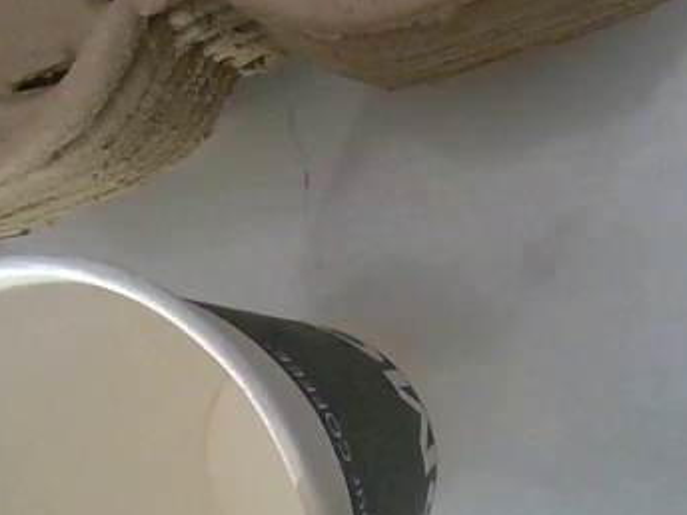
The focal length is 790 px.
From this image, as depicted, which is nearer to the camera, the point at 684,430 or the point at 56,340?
the point at 56,340

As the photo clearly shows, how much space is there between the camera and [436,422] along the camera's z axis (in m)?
0.20

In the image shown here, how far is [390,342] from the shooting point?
0.668 ft

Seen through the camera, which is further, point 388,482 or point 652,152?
point 652,152

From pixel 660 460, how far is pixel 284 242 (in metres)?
0.11

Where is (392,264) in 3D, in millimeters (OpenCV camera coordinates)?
(13, 2, 204)

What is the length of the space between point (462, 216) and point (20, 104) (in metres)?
0.11

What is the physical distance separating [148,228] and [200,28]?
9.2cm

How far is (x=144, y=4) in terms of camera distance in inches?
5.30

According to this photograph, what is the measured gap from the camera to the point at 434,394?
20.0 cm

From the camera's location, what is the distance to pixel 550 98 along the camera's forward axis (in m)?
0.19

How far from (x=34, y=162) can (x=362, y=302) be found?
9.4 centimetres

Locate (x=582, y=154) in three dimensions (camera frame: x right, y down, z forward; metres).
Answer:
(0.057, -0.025, 0.191)

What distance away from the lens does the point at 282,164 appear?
0.21 metres

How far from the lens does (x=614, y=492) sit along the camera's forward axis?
18.7cm

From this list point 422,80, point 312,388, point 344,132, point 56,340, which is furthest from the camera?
point 344,132

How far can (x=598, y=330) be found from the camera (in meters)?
0.19

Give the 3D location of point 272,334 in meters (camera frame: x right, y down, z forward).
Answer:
(-0.011, 0.012, 0.117)

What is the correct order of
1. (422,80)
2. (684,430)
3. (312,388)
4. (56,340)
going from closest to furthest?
(312,388) → (56,340) → (422,80) → (684,430)

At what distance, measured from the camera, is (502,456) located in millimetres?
195

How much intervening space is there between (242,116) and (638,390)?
124 mm
